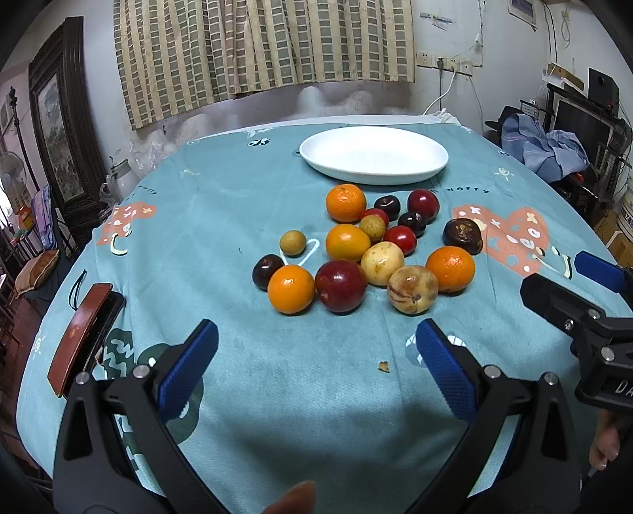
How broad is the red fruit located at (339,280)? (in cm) about 3.9 cm
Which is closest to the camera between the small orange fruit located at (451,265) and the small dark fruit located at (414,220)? the small orange fruit
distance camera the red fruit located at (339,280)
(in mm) about 177 mm
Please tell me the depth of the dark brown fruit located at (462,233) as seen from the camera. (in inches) about 8.5 in
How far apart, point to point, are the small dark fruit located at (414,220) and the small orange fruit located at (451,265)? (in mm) about 78 mm
